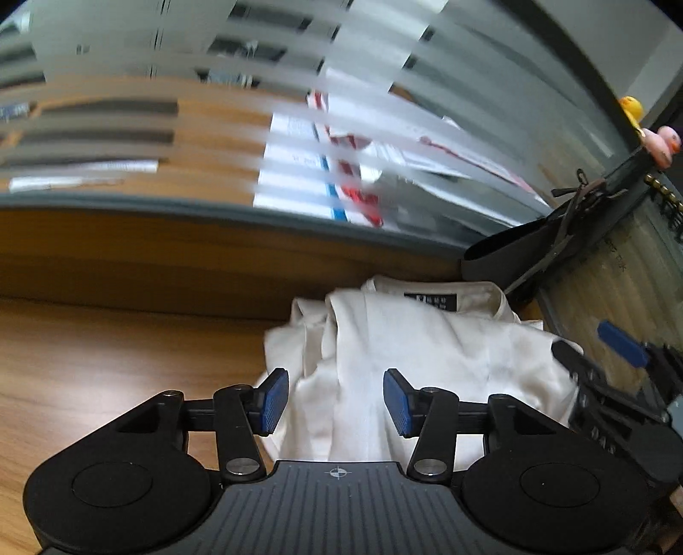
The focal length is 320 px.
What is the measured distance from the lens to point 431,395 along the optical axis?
9.7 centimetres

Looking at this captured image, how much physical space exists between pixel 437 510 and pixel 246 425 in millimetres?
52

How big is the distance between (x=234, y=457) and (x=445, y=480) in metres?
0.046

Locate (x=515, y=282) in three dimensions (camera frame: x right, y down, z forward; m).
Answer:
(0.191, -0.013, 0.312)

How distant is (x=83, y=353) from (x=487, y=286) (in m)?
0.428

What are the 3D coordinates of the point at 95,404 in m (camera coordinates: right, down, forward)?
(-0.241, 0.108, 0.230)

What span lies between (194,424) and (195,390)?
0.231 m

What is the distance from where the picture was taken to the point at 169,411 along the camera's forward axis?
0.078 m

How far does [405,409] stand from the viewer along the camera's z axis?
9.8 cm

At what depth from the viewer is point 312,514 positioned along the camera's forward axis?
0.152 ft

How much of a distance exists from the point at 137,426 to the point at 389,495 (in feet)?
0.227

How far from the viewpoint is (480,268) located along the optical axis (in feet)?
0.962

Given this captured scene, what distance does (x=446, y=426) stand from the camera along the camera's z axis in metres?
0.077

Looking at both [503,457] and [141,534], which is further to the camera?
[503,457]

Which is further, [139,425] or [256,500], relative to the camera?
[139,425]

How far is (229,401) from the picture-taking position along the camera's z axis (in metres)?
0.089

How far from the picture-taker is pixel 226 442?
68 mm

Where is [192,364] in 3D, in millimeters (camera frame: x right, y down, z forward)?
(-152, 72, 298)

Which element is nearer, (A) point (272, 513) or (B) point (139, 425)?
(A) point (272, 513)

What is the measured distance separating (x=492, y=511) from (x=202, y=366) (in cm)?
30.9

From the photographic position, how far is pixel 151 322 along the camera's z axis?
29.9 cm
